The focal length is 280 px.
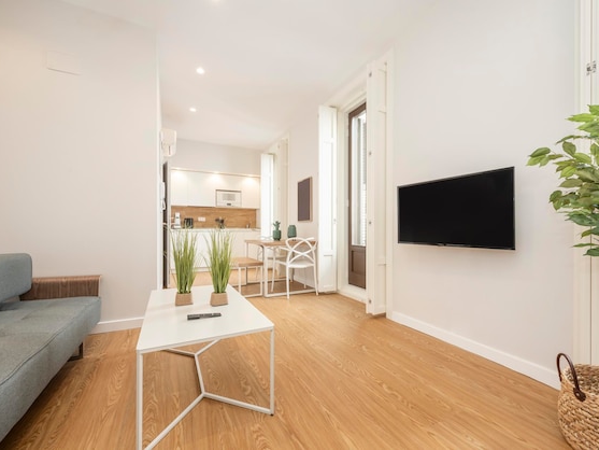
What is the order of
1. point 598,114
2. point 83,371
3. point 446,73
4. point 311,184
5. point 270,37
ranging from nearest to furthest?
point 598,114 → point 83,371 → point 446,73 → point 270,37 → point 311,184

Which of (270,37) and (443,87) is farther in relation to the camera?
(270,37)

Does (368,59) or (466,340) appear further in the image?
(368,59)

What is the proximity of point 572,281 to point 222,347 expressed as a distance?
2458 mm

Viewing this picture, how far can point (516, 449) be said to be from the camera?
1.20 m

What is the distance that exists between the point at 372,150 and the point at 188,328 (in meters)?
2.54

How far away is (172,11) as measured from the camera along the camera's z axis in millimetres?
2640

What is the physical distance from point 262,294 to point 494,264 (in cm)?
295

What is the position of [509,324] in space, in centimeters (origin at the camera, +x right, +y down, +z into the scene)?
(147, 70, 191)

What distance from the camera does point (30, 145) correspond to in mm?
2524

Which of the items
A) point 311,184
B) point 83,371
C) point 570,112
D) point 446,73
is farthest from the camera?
point 311,184

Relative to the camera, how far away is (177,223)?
17.4 ft

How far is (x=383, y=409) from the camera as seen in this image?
148 cm

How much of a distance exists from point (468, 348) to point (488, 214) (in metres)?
1.07

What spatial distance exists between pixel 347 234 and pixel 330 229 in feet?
0.94

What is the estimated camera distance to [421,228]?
2.47 meters

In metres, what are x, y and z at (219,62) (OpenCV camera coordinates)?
(-0.96, -1.97, 3.44)

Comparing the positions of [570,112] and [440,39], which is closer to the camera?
[570,112]

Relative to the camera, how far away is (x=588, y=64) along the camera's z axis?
145 centimetres

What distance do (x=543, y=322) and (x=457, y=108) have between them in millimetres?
1699

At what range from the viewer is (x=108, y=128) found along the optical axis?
2724 millimetres

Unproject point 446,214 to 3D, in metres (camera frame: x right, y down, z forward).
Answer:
(1.20, -0.08, 2.24)

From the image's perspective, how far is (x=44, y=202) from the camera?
2.56m
